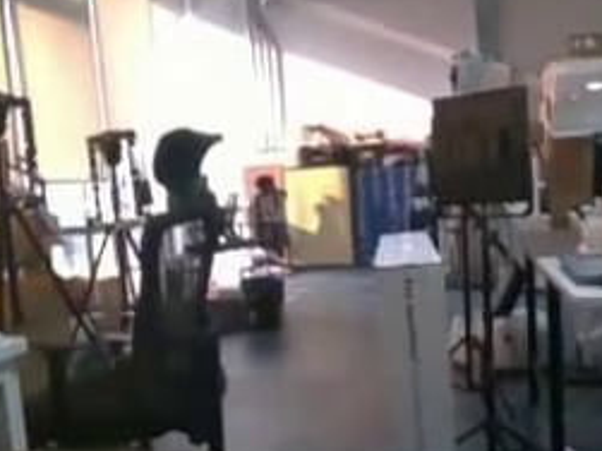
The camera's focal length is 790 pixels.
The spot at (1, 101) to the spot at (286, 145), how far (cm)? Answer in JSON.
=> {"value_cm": 484.0}
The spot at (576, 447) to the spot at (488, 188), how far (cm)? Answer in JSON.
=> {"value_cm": 112.4}
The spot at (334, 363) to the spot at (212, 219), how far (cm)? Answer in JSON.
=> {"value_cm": 209.1}
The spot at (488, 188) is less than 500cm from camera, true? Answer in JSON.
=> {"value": true}
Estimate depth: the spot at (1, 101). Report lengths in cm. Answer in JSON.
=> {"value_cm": 301.3}
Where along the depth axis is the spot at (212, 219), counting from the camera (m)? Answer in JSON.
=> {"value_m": 2.269}
